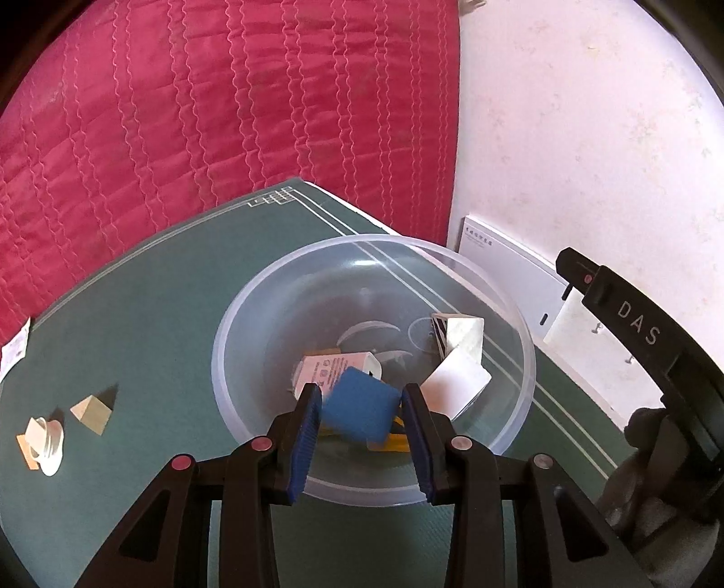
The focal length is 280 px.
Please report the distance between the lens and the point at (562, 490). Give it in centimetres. 5.1 cm
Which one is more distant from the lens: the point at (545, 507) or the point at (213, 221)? the point at (213, 221)
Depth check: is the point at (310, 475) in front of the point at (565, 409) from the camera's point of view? yes
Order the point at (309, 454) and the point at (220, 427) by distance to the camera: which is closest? the point at (309, 454)
